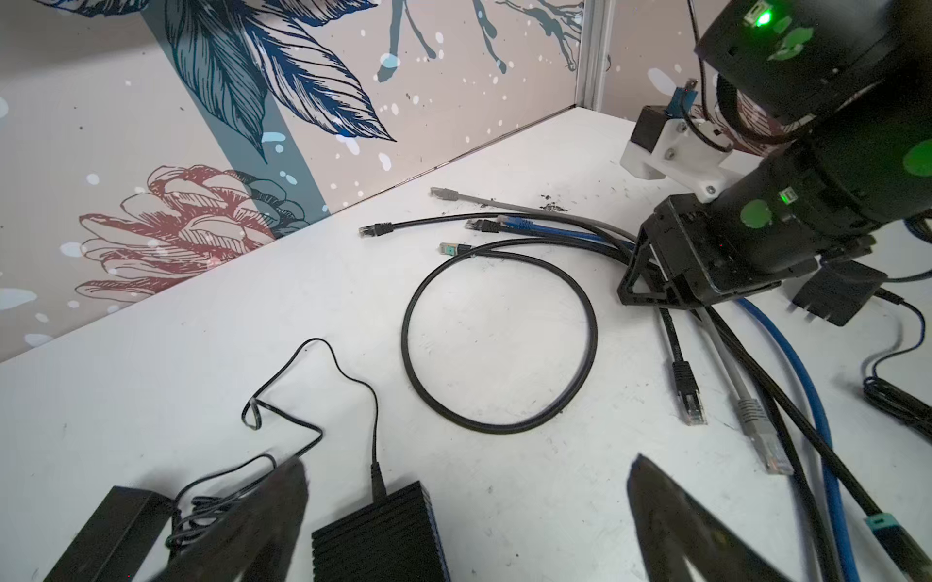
If I exchange the positions of the black plug and the switch, which way does the switch travel in this photo, left or right? Right
Which way should the black plug slide to reach the farther side edge of the photo, left or right? Left
Which way should the gripper move sideways to bump into the switch, right or left, from the camera's view? Left
Which is safer from a crop that removes the top part of the photo, the black plug or the switch? The switch
A scan reads the image's pixels row by row starting from the top. Which does it reach first, the switch or the black plug? The black plug
